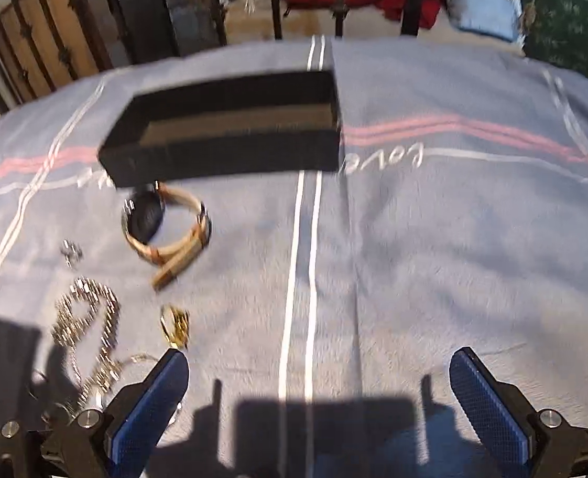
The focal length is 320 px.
[request] Tell me: the spot at (467,356) or the tan-strap watch @ (165,228), which is nearer the camera?
[reply] spot at (467,356)
[request] what depth is the spot at (333,307) at
(in cm) Number only.
[reply] 17.6
[request] Which sits closer to the camera, the spot at (358,172) or the spot at (234,99), in this frame?
[reply] spot at (358,172)
